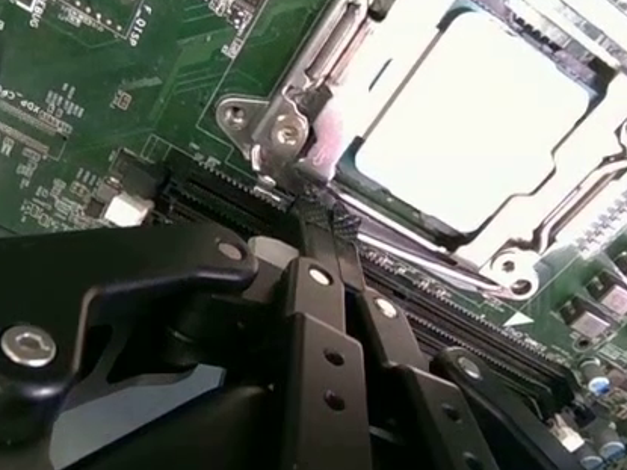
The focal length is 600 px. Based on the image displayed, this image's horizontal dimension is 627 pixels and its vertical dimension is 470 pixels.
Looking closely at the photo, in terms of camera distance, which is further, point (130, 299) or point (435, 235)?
point (435, 235)

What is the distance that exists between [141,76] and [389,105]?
59 millimetres

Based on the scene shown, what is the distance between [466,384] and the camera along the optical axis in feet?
0.365

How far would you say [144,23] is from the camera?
0.448ft

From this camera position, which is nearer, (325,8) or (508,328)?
(325,8)

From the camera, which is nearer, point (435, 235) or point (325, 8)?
point (325, 8)

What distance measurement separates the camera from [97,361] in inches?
3.52

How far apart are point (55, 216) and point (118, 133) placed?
3.2 centimetres

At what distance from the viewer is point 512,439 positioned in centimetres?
10.3

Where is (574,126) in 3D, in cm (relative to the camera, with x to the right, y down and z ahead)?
(6.0, -2.5, 14.4)

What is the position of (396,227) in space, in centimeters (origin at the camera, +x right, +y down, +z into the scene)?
(2.1, -0.2, 15.8)

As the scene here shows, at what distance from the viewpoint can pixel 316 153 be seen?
0.476ft

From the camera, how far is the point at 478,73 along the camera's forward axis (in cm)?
13.6

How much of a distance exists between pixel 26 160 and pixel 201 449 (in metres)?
0.111

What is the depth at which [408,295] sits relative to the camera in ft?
0.563

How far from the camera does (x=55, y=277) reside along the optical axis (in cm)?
8.1

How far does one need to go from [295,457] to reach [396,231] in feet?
0.329

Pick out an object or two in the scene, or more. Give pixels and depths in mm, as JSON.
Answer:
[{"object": "seated cpu", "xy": [478, 120], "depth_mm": 142}, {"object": "cpu cover", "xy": [384, 11], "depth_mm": 133}]
